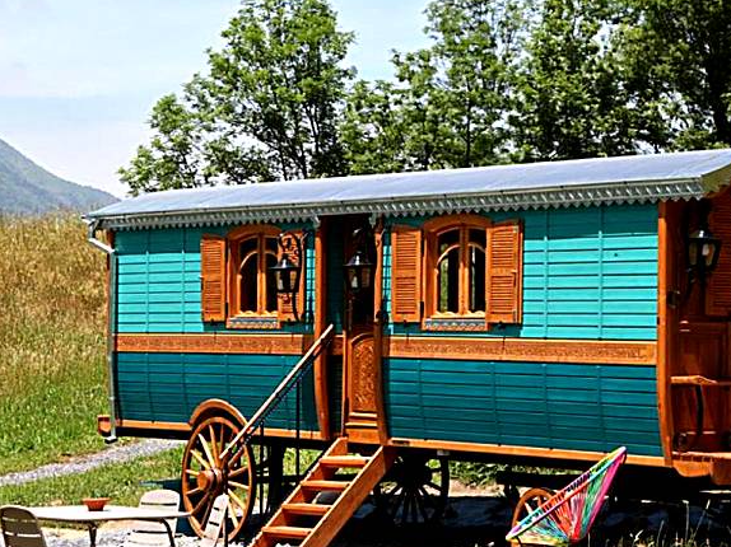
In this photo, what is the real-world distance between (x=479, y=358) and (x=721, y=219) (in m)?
2.35

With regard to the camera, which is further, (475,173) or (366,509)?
(366,509)

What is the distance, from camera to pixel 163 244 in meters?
17.4

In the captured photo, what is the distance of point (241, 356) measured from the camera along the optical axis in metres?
16.5

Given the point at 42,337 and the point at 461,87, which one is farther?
the point at 461,87

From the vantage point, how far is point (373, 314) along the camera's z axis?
15446mm

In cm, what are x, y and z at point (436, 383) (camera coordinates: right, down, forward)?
(62, 96, 1466)

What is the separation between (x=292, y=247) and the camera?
52.2ft

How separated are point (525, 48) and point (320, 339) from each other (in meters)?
30.1

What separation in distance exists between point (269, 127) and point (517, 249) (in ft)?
111

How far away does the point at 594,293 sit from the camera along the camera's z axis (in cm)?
1338

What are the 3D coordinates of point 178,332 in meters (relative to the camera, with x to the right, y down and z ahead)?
(-1.91, 0.61, 17.19)

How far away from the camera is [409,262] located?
1493 centimetres

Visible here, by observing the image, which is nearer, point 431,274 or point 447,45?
point 431,274

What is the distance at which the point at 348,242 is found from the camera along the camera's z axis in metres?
15.7

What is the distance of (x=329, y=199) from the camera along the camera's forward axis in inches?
613

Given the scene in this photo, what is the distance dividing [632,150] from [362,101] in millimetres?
7721

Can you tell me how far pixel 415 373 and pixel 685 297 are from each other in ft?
9.08

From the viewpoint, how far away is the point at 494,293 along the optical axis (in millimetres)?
14113

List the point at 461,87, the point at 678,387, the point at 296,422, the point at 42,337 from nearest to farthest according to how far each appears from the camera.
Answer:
the point at 678,387 < the point at 296,422 < the point at 42,337 < the point at 461,87

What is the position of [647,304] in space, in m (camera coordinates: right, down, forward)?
(2.18, 0.24, 12.98)

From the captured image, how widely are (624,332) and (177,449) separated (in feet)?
39.4

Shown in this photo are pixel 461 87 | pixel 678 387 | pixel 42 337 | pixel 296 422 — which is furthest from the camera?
pixel 461 87
